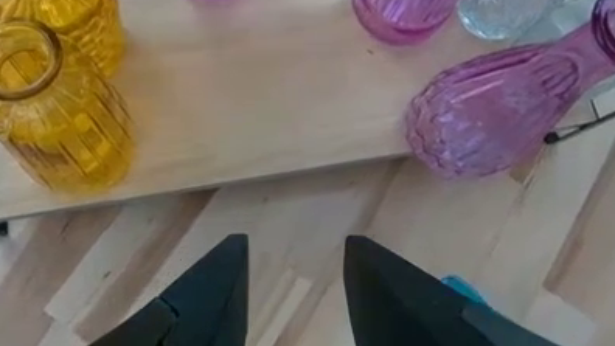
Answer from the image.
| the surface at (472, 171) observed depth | 29.7 cm |
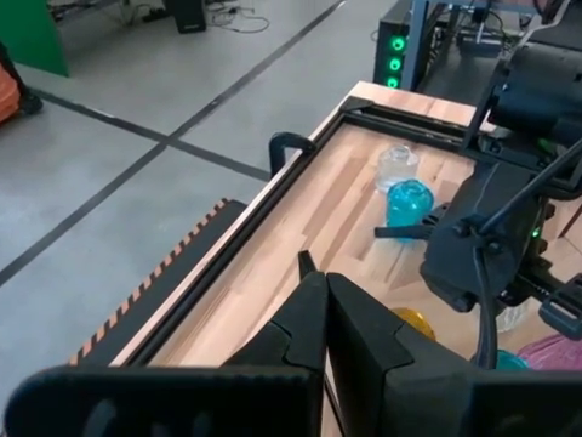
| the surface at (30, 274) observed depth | 170.7 cm |
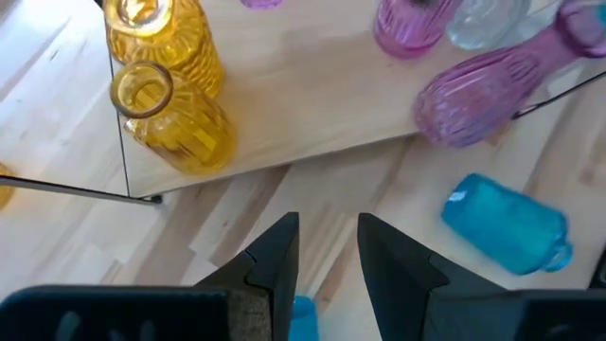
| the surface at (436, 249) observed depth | 30.9 cm |
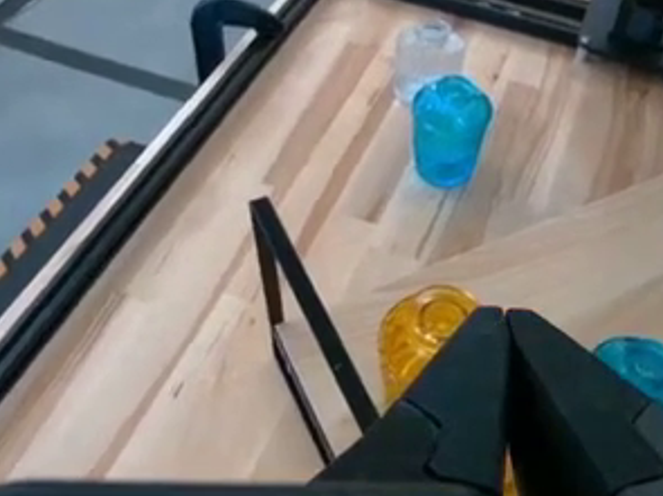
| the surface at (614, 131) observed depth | 71.6 cm |
